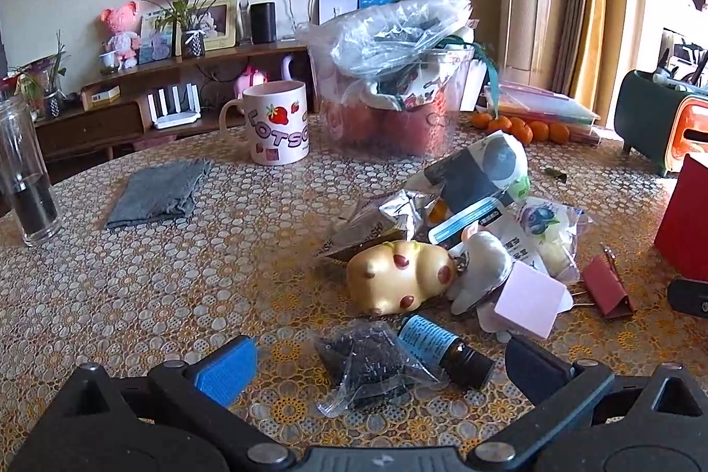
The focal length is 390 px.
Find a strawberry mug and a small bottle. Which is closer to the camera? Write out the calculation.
Strawberry mug: pixel (275, 107), depth ~ 42.7 cm
Small bottle: pixel (430, 343), depth ~ 22.1 cm
Depths: 22.1 < 42.7
Closer: small bottle
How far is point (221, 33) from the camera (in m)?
1.616
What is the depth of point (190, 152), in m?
0.519
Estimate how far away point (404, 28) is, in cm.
43.1
